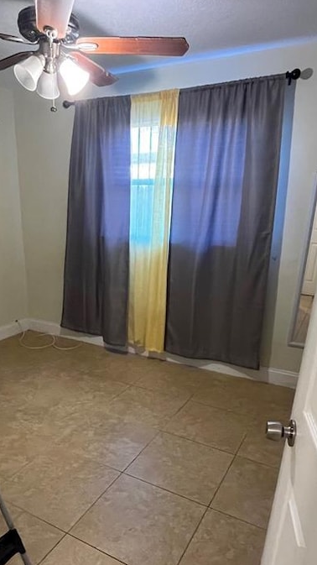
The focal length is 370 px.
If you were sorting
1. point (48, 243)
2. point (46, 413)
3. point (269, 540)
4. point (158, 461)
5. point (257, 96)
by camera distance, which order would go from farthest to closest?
point (48, 243), point (257, 96), point (46, 413), point (158, 461), point (269, 540)

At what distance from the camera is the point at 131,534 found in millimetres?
1569

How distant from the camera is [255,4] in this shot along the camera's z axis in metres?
2.40

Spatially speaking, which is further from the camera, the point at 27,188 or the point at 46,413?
the point at 27,188

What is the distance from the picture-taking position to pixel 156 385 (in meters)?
3.08

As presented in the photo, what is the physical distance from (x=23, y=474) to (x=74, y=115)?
3.10 meters

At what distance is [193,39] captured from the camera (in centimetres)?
284

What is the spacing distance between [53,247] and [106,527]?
300 cm

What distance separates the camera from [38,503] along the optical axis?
1.70m

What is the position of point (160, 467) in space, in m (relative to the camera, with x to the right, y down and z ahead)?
(0.01, 1.10, 2.06)

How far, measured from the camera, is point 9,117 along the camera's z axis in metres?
3.95

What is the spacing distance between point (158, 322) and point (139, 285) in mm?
383

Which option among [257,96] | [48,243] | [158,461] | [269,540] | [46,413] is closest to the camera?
[269,540]

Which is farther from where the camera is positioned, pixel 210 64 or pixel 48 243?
pixel 48 243

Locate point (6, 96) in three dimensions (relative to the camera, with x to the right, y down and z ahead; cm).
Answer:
(-149, -173, 388)

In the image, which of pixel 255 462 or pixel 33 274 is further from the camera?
pixel 33 274

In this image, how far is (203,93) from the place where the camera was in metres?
3.14

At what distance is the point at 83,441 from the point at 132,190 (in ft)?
7.11

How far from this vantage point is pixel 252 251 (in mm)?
3079

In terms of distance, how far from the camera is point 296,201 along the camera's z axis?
3044 millimetres

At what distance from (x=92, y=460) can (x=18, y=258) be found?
2.71 metres

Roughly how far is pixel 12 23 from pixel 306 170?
212 centimetres

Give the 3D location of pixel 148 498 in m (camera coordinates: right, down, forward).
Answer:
(-0.05, 1.14, 1.81)
